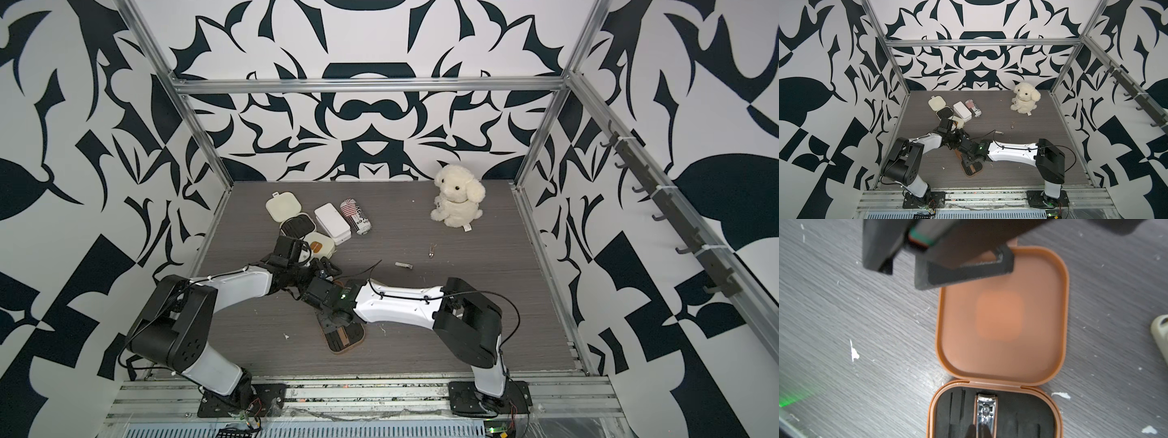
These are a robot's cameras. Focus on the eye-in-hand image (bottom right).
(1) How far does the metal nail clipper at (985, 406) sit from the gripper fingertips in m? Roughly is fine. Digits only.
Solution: 0.04
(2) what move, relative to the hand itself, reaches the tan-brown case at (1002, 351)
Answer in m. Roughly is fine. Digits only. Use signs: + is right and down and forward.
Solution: [0.01, -0.02, 0.05]
